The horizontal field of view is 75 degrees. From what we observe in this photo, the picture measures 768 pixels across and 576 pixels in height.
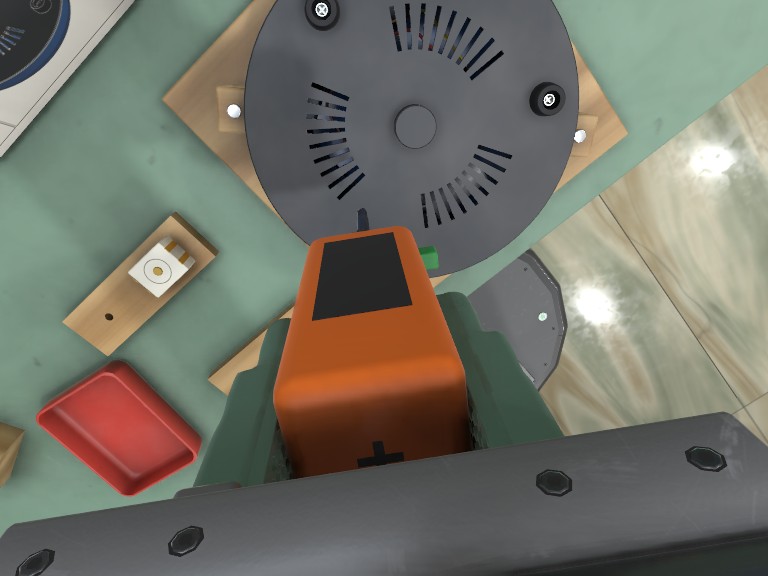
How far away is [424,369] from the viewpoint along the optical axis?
102mm

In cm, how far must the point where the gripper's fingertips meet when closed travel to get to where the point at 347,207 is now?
20.9

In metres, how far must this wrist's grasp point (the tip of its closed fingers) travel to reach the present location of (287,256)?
0.307

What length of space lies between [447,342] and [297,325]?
0.040 m

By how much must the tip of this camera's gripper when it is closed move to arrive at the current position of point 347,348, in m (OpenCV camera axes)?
(-0.004, -0.001, -0.052)

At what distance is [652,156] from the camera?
4.162 feet

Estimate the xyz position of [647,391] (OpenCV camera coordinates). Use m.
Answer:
(0.832, 0.327, 1.569)

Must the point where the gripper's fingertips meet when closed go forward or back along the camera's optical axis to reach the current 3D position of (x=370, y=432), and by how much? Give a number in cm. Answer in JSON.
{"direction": "back", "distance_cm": 5.8}

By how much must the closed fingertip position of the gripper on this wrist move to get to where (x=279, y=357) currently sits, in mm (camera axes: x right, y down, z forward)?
(-24, 5, -27)

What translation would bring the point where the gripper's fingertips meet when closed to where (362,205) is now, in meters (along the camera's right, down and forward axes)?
(-0.011, -0.074, 0.195)

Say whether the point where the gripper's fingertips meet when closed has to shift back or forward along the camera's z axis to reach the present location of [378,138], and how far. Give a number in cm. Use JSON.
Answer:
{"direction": "forward", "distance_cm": 17.7}

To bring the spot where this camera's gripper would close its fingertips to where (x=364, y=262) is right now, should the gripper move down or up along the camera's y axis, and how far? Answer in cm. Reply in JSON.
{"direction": "up", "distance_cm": 2.3}

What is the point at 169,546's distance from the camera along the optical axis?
67 mm

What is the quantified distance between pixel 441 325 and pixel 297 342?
3.4cm

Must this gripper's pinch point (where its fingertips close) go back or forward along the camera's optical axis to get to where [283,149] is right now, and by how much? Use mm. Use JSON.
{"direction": "forward", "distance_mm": 176}

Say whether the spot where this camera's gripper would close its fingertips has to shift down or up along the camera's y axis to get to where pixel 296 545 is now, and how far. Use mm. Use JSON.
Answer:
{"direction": "down", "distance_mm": 19}

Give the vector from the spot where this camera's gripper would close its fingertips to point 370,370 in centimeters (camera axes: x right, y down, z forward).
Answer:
(0.1, 0.3, -6.0)

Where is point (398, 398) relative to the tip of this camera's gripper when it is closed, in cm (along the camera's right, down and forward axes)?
(0.7, 0.8, -6.1)

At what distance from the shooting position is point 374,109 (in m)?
0.332

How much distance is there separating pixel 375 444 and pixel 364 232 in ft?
0.335
